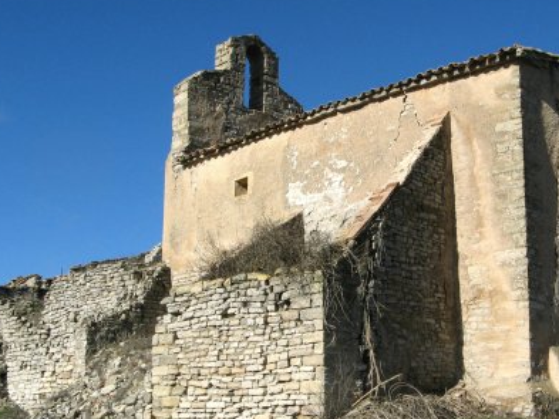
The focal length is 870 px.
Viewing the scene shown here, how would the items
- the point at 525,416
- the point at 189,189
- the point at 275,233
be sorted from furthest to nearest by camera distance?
1. the point at 189,189
2. the point at 275,233
3. the point at 525,416

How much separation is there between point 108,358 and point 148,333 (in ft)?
3.80

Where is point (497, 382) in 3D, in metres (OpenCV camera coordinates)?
(3.39, 2.70, 13.31)

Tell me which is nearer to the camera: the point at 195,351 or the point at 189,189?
the point at 195,351

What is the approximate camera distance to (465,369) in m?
13.8

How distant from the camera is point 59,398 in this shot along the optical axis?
16.9 metres

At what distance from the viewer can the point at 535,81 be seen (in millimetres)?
14184

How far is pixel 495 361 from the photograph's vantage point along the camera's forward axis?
13.5 metres

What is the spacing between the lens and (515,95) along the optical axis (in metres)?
13.9

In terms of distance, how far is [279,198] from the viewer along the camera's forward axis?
55.4 ft

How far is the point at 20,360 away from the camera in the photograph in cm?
1998

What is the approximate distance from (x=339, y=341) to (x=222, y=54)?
10633 millimetres

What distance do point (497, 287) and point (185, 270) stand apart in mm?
7590

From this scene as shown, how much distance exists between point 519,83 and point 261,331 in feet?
18.8

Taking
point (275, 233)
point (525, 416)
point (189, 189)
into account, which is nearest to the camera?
point (525, 416)

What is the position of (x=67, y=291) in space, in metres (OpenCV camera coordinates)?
(-4.87, 1.90, 20.14)

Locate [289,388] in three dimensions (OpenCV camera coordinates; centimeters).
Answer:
(15, 266, 1280)

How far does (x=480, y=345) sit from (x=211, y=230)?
6944mm

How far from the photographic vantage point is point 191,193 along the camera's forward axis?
19306 mm

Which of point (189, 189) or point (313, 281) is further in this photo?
point (189, 189)

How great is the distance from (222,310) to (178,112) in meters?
7.74

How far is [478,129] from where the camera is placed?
47.1ft
